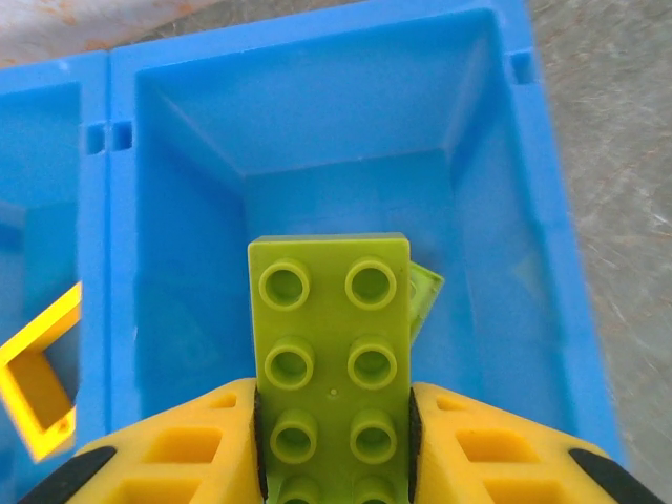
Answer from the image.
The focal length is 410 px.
Operator: Depth of the point at (39, 291) minus depth of the point at (250, 125)? Reply in plain English.
Robot: Something like 6.2 centimetres.
Operator: Depth of the point at (223, 351) minus depth of the point at (123, 81)? Reply in plain English.
Robot: Something like 5.2 centimetres.
Operator: Depth of the point at (631, 53) minus depth of the point at (317, 475)? Reply in plain English.
Robot: Something like 16.2 centimetres.
Operator: From the point at (39, 291), how far is the point at (631, 53)? Reply in plain English.
Robot: It's about 39.7 centimetres.
Operator: i need the depth for the point at (55, 179)
Reply in plain English.
Robot: It's about 23.5 centimetres away.
